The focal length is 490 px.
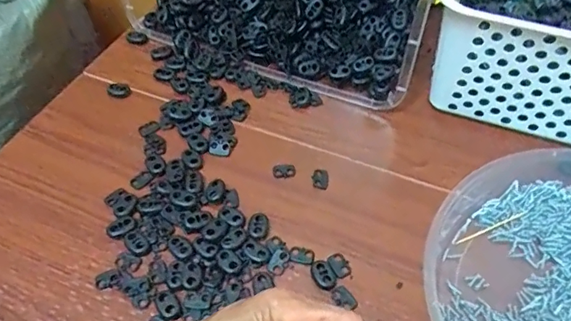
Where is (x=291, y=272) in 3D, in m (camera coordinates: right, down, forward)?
(0.004, 0.081, 0.351)

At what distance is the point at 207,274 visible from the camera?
346mm

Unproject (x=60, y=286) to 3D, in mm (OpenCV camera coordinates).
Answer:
(-159, 89, 345)

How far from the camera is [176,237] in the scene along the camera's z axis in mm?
368

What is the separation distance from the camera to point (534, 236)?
0.368 m

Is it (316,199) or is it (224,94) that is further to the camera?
(224,94)

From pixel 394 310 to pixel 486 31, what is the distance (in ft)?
0.728

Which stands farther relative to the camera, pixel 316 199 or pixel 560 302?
pixel 316 199

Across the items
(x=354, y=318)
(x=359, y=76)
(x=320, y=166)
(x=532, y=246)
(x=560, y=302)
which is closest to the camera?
(x=354, y=318)

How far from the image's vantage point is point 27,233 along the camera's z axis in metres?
0.375

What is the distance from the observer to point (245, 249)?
1.177 feet

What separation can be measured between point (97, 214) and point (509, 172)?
32.7 cm

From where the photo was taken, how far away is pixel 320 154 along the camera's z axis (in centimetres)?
42.5

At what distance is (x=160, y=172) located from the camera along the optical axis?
411mm

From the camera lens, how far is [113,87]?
19.05 inches

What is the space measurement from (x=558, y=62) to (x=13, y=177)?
0.445 m

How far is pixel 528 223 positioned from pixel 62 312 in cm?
34.4

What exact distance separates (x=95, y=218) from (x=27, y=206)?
0.058 metres

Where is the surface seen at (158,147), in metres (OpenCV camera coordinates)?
(-0.111, -0.011, 0.433)

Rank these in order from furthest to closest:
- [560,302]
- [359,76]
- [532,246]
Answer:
[359,76], [532,246], [560,302]

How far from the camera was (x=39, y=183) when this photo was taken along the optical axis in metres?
0.404

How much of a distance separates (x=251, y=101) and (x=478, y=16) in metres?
0.215

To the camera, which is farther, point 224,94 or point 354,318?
point 224,94
